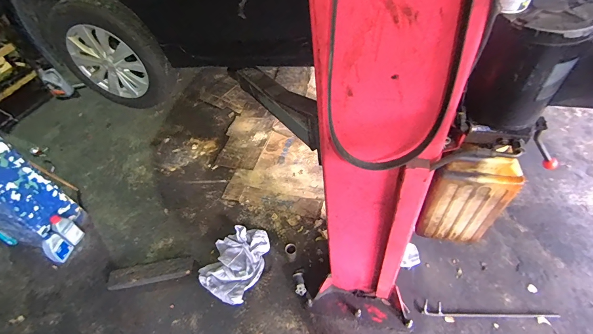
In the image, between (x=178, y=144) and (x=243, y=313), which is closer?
(x=243, y=313)

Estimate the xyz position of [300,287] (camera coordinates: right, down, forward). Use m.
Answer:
(0.023, 0.635, 1.614)

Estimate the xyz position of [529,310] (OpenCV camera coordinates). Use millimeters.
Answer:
(1140, 701, 1506)

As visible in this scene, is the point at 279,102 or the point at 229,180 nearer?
the point at 279,102

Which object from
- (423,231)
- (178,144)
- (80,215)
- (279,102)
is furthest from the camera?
(178,144)

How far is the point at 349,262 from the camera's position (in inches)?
51.34

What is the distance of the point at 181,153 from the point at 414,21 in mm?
2270

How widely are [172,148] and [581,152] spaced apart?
9.912 feet

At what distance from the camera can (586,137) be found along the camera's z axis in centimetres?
217.6

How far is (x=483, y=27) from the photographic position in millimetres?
475

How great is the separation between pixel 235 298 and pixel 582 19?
164.9 centimetres

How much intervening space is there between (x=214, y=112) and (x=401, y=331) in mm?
2219

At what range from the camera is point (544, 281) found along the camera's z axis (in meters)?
1.581

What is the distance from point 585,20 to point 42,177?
239.2cm

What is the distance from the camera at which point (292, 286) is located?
5.452 feet

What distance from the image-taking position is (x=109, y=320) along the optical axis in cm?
161.9

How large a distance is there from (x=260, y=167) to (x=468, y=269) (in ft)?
4.784

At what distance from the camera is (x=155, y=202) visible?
84.37 inches

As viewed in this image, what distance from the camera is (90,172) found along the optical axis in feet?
8.006

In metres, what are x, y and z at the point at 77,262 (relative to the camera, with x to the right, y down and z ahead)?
(-1.357, 0.590, 1.883)

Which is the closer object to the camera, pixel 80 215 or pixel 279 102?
pixel 279 102

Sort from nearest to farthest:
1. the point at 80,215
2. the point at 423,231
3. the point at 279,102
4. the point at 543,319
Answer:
1. the point at 423,231
2. the point at 279,102
3. the point at 543,319
4. the point at 80,215

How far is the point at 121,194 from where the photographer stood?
221.5 cm
